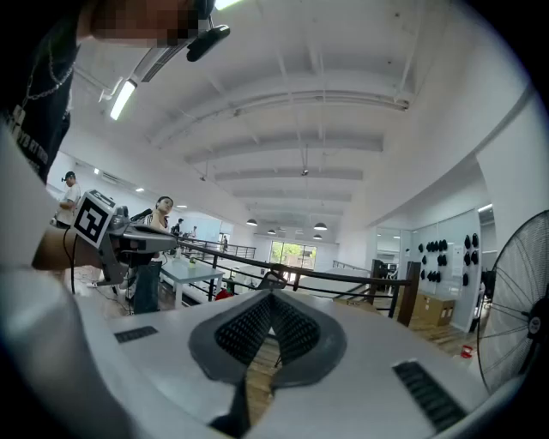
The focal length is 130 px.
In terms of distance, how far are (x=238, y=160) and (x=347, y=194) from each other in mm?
4326

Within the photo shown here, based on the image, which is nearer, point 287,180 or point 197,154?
point 197,154

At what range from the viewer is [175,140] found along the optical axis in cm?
251.1

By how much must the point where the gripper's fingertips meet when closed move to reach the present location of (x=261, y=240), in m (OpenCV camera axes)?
(-0.639, 0.758, 6.490)

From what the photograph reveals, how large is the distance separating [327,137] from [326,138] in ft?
0.096

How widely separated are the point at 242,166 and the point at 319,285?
432.3 cm

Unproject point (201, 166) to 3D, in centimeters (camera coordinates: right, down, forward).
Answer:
(-272.6, -218.4, 426.0)

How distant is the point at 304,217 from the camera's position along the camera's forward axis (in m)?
6.175

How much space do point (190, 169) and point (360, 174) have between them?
5.969m

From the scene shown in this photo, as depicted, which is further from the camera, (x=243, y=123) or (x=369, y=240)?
(x=369, y=240)

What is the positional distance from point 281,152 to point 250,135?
0.922 meters

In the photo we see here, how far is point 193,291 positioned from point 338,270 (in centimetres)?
316.8

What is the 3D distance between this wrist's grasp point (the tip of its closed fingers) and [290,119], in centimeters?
297.0

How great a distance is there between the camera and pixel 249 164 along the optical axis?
4.017 metres

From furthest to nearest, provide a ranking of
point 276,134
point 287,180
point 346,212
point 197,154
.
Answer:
1. point 346,212
2. point 287,180
3. point 197,154
4. point 276,134

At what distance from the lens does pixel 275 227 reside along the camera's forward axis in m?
6.434

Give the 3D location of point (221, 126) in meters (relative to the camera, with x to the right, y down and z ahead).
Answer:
(-1.184, -2.243, 2.420)

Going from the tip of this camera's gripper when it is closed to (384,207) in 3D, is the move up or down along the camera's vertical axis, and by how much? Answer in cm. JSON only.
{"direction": "up", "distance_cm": 39.2}

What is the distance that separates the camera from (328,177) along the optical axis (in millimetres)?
3775

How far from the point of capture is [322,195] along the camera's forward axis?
202.90 inches

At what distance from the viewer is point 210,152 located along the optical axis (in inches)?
134.33

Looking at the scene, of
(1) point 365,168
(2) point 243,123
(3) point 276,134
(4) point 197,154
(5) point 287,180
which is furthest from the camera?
(5) point 287,180

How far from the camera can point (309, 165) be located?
143.72 inches

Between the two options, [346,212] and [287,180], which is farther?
[346,212]

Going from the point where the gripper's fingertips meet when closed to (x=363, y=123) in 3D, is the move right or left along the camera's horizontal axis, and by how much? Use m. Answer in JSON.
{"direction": "right", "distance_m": 1.685}

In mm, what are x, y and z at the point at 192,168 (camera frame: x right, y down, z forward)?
(-3069, -2134, 4211)

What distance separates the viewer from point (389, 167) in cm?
190.2
